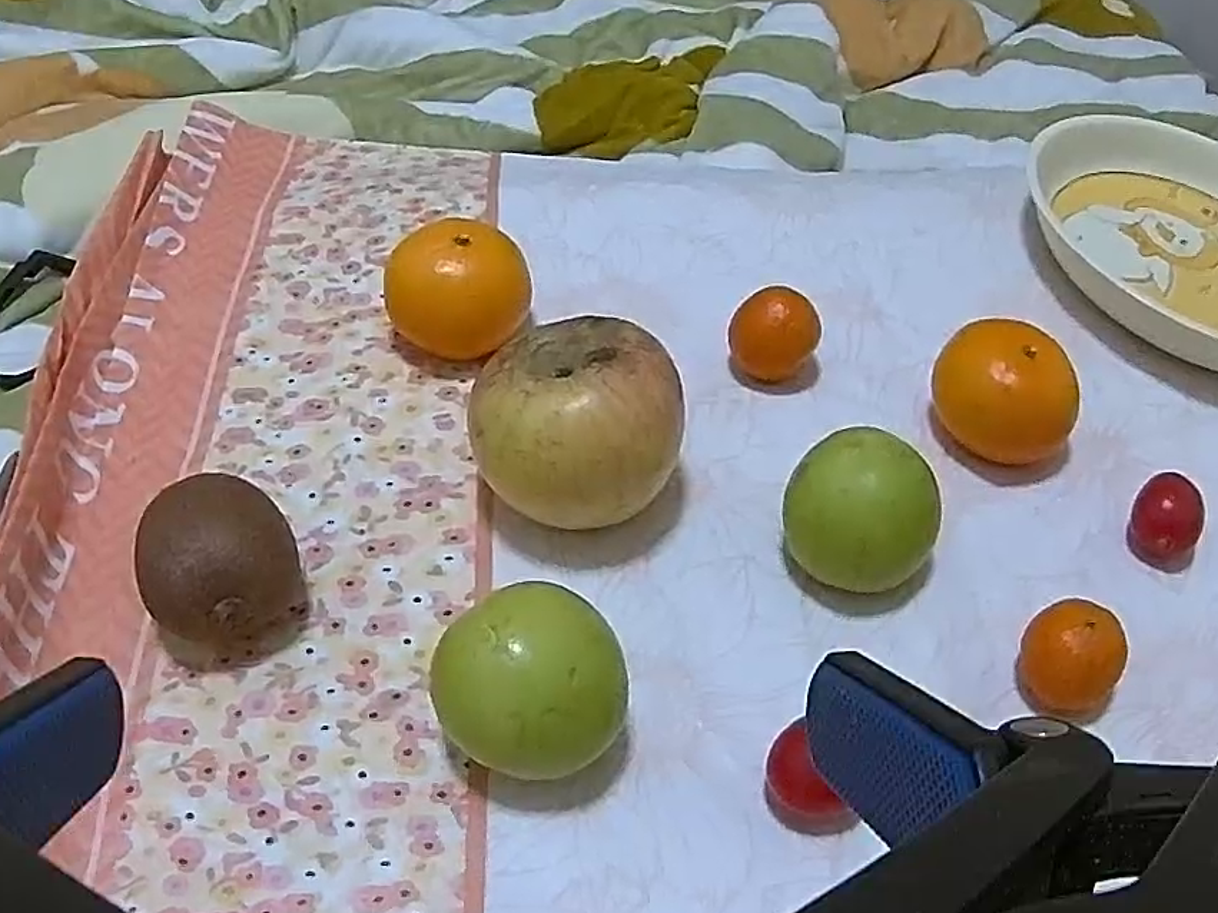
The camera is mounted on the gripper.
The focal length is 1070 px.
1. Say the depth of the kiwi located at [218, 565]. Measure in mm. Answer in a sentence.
The range from the camera to the kiwi located at [218, 565] is 323 millimeters.
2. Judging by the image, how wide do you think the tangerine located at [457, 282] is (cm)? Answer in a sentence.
The breadth of the tangerine located at [457, 282] is about 5.7 centimeters.
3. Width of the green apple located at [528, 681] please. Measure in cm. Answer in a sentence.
The width across the green apple located at [528, 681] works out to 5.4 centimeters.
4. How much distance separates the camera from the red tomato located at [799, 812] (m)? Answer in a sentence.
From the viewpoint of this photo, the red tomato located at [799, 812] is 0.279 meters away.
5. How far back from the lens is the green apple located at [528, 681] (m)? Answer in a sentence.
From where the picture was taken, the green apple located at [528, 681] is about 0.277 meters away.
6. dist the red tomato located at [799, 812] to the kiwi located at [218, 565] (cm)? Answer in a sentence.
From the red tomato located at [799, 812] to the kiwi located at [218, 565] it is 18.8 centimeters.
